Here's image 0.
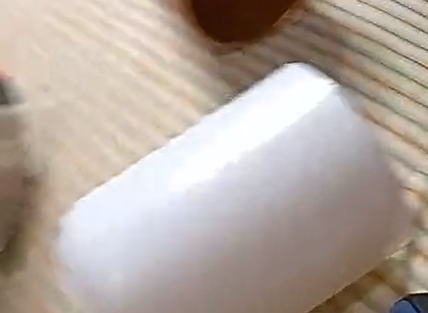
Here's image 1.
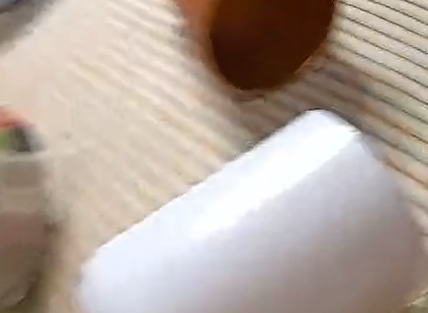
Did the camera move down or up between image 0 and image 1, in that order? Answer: up
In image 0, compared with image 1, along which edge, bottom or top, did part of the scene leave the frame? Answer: top
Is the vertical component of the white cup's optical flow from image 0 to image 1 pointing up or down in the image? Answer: down
